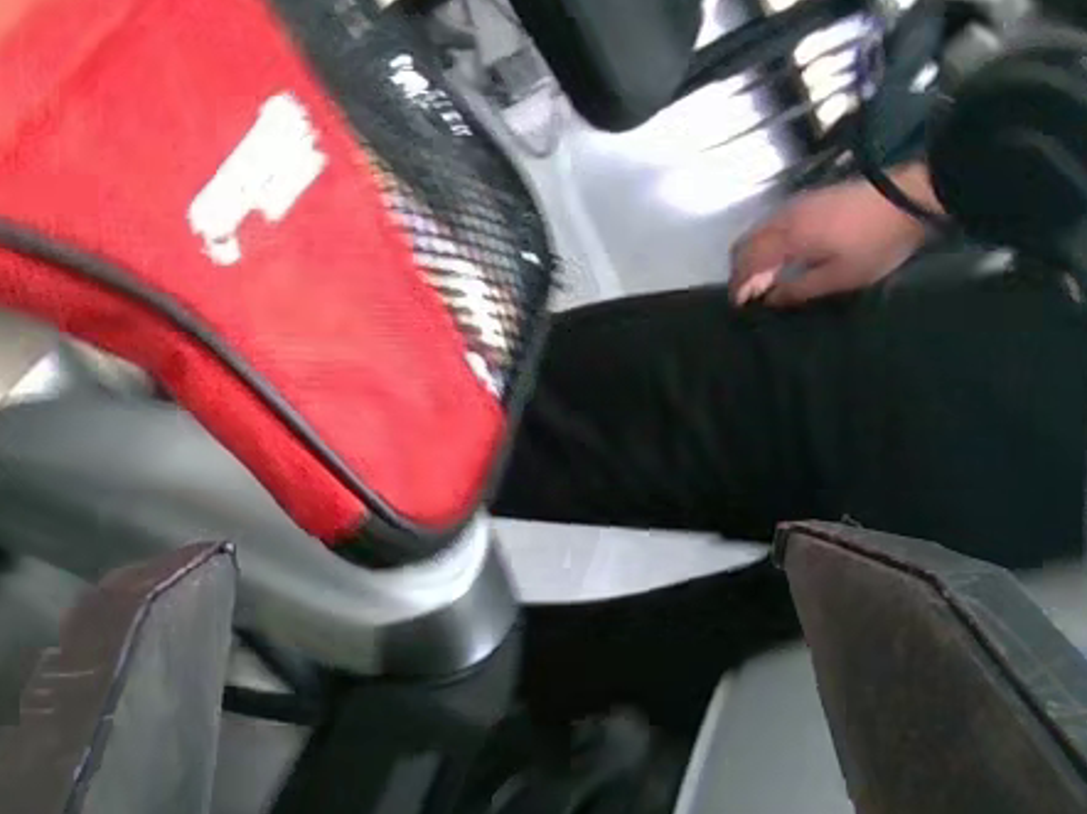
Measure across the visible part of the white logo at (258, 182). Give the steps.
Physical size: about 1.5 cm
Endpoints: (226, 159), (292, 207)
Apparent size = sqrt((292 - 226)^2 + (207 - 159)^2) = 82 px
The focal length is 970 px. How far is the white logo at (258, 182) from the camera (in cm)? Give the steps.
Depth = focal length * physical size / apparent size = 970 * 1.5 / 82 = 17.7 cm
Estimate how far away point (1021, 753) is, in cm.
6.6
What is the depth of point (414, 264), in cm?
20.5
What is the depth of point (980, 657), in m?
0.072
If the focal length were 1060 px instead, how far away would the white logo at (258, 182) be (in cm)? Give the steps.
Depth = focal length * physical size / apparent size = 1060 * 1.5 / 82 = 19.4 cm
